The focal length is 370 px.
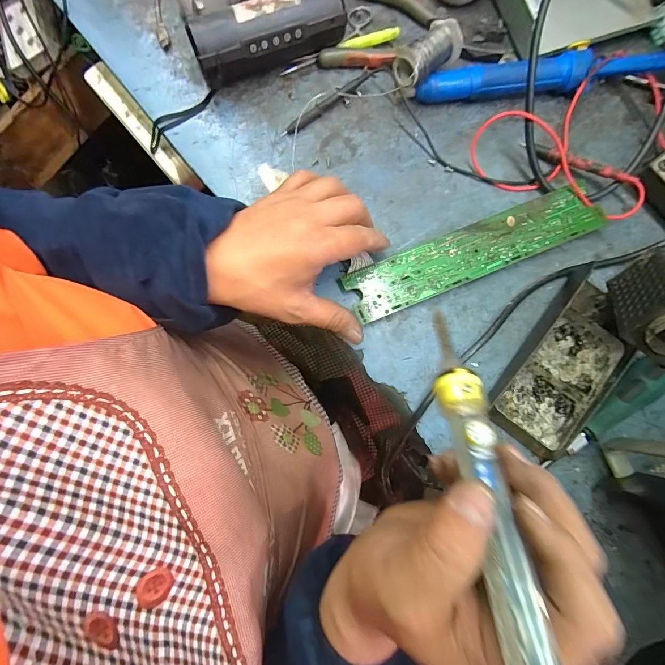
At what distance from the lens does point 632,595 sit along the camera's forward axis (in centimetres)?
29.4

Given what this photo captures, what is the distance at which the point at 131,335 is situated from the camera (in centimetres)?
23.4

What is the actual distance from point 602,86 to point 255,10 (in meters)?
0.366

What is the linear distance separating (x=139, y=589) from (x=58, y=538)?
4.7 cm

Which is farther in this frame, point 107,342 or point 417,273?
point 417,273

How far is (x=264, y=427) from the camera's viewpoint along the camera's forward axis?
320mm

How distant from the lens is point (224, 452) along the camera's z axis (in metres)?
0.240

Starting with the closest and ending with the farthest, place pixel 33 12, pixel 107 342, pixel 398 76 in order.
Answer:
pixel 107 342, pixel 398 76, pixel 33 12

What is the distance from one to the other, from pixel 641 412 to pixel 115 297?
1.454ft

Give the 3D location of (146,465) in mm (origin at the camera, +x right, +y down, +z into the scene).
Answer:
(-100, 71, 196)

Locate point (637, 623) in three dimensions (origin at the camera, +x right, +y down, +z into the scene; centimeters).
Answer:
(24.1, 22.9, 28.8)

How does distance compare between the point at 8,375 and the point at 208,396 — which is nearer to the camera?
the point at 8,375

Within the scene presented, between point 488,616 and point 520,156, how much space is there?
39.2 centimetres

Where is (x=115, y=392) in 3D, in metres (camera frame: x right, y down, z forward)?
(-0.119, 0.033, 0.200)

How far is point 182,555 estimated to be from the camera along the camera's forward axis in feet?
0.608

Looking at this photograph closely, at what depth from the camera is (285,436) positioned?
328mm

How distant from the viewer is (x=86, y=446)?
0.581ft

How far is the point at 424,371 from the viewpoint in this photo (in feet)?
1.074

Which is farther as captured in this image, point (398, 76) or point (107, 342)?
point (398, 76)

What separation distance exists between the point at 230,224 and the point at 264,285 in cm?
5.6

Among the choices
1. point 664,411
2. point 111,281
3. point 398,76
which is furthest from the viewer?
point 398,76

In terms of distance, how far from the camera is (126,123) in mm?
410

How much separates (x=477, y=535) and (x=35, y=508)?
17.9cm
